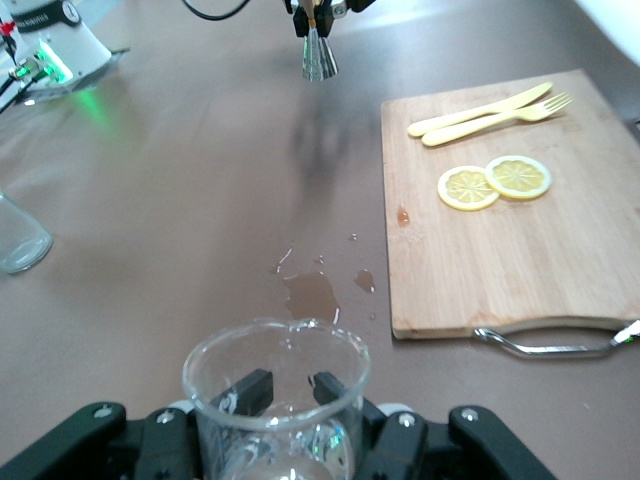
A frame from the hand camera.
If I'm looking through this camera, how far away is point (104, 233)? Round it. -> 50 cm from the camera.
Distance of point (214, 187) from the lens? Round it. -> It's roughly 51 cm from the lens.
I'd like the distance from the camera to point (124, 345). Round it. -> The camera is 37 cm from point (124, 345).
What's the difference between how far point (476, 144) is and how far point (428, 272) is from the camera? Round it. -> Roughly 9 cm farther from the camera.
Checking: how far is point (454, 239) from my camera right now? Round it. -> Looks like 34 cm.
How far away from the viewer does point (214, 433) sit? Round it. -> The camera is 11 cm from point (214, 433).
Distance of point (476, 144) relative to point (214, 433)? Round it. -> ~40 cm
